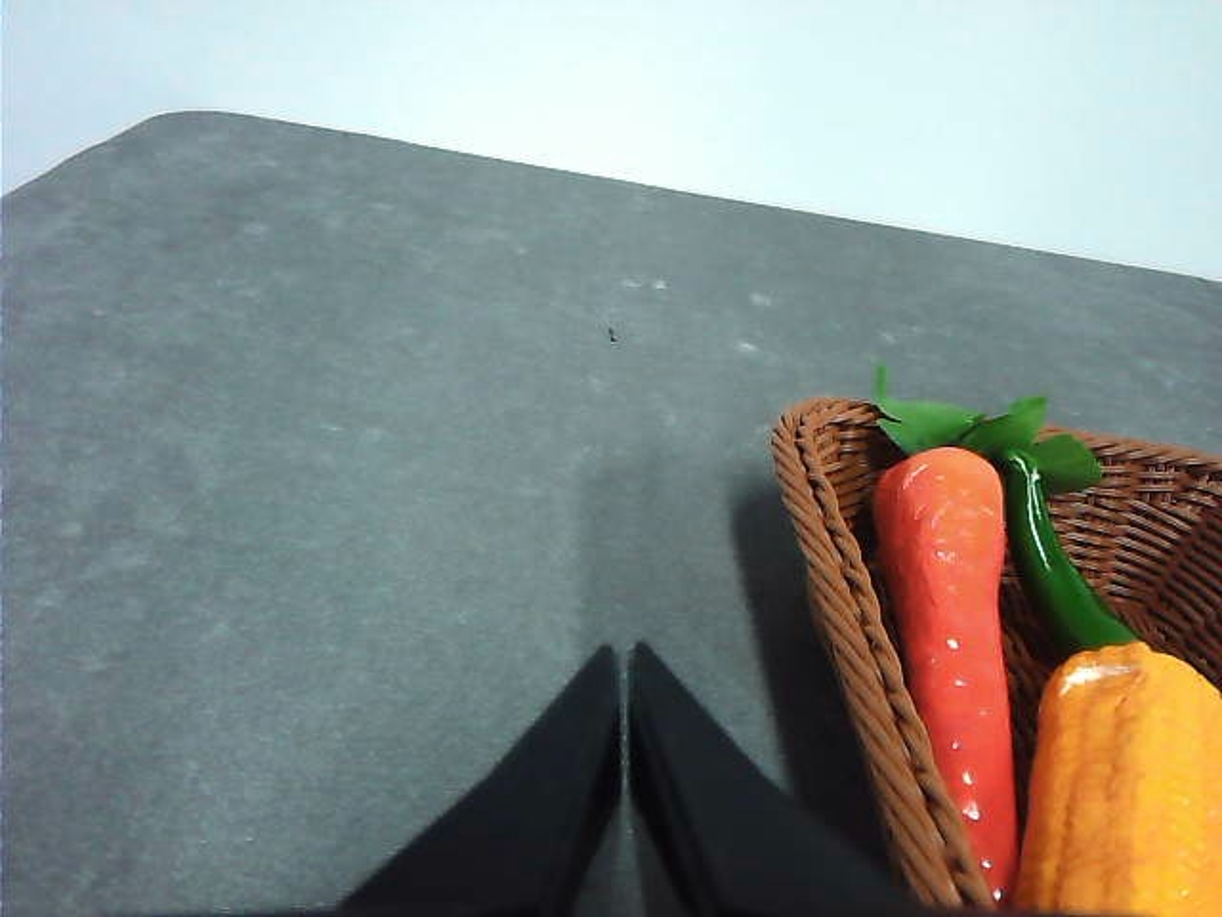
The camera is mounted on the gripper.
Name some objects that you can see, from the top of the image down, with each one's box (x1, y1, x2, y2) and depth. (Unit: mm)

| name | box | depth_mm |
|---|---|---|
| brown wicker basket | [771, 399, 1222, 907] | 337 |
| red carrot | [874, 447, 1018, 900] | 272 |
| green chili pepper | [1001, 449, 1138, 653] | 282 |

